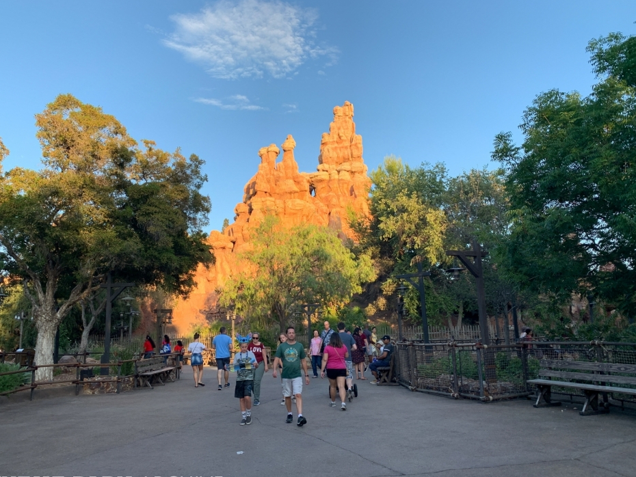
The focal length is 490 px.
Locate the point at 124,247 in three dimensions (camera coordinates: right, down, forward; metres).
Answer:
(-7.62, 0.34, 19.16)

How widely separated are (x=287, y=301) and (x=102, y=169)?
16.0 meters

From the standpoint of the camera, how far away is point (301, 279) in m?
33.4

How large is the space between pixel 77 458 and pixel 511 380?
8.47m

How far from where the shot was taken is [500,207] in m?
41.1

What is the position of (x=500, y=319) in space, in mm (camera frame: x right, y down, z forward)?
(17838, 7947, 48276)

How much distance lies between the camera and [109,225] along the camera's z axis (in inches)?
806

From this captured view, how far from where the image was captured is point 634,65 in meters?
13.5

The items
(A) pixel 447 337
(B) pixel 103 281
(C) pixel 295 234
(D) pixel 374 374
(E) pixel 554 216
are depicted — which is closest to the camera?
(E) pixel 554 216

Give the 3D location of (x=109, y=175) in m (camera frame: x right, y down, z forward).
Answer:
(-9.33, -2.83, 21.81)

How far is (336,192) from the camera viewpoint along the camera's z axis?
75907mm

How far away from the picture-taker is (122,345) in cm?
3104

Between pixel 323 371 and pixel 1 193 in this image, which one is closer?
pixel 323 371

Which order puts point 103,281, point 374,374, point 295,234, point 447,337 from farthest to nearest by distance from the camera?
point 295,234, point 447,337, point 103,281, point 374,374

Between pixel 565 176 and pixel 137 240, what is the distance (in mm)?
15844

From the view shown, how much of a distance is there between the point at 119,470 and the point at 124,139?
2007 cm

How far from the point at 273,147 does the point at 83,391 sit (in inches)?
2668

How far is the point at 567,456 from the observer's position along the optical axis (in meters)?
5.73

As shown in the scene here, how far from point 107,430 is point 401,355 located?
8467mm

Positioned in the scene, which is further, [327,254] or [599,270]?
[327,254]

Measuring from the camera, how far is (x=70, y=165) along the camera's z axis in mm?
21000

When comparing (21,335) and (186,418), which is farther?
(21,335)

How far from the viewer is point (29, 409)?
37.1 ft
